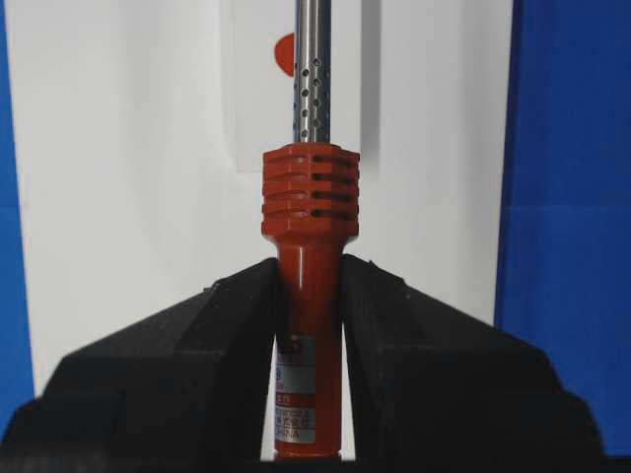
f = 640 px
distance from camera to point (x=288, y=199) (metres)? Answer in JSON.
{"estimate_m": 0.154}

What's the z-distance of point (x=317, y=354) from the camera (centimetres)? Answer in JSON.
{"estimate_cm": 15.3}

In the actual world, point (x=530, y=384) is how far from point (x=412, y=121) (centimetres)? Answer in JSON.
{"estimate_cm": 23.6}

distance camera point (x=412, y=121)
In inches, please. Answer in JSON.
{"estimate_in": 11.9}

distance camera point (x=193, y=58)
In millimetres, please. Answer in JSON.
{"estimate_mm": 285}

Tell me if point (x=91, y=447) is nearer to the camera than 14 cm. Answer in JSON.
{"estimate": true}

